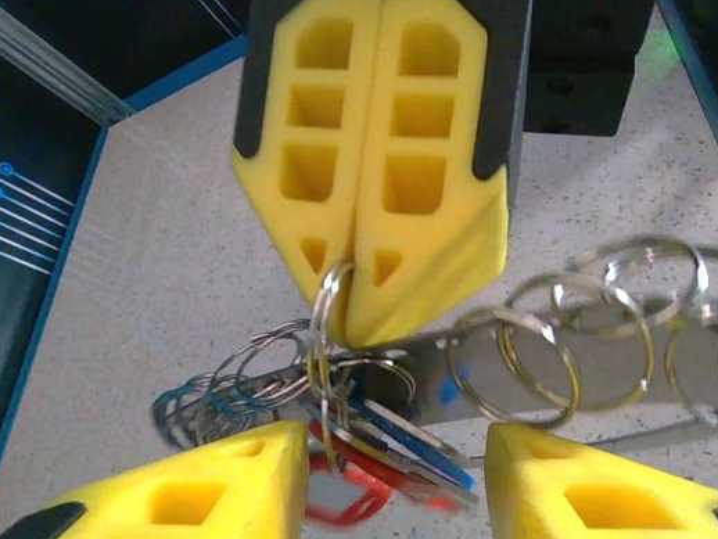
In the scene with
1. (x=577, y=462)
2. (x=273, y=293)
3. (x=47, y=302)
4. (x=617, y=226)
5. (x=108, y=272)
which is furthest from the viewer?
(x=47, y=302)

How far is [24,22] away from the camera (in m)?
0.73

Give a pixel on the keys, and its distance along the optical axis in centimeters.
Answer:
(395, 445), 10.5 centimeters

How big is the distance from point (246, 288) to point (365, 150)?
16.51 inches

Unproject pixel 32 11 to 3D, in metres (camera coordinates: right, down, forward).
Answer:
(-0.429, -0.339, 0.715)

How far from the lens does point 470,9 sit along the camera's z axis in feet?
0.29

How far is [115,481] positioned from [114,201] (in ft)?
2.30

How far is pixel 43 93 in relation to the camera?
77.7 centimetres

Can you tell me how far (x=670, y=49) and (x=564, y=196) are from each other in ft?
0.44

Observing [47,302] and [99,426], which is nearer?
[99,426]

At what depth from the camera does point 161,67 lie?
0.79 metres

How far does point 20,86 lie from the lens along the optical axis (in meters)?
0.75

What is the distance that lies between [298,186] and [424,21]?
0.121 ft

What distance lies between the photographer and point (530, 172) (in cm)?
38.8

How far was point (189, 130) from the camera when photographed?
678mm

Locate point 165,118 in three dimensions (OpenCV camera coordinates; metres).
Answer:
(-0.258, -0.202, 0.727)

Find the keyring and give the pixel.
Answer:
(329, 299)

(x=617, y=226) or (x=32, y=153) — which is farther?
(x=32, y=153)

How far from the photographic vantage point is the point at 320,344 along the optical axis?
0.09 metres
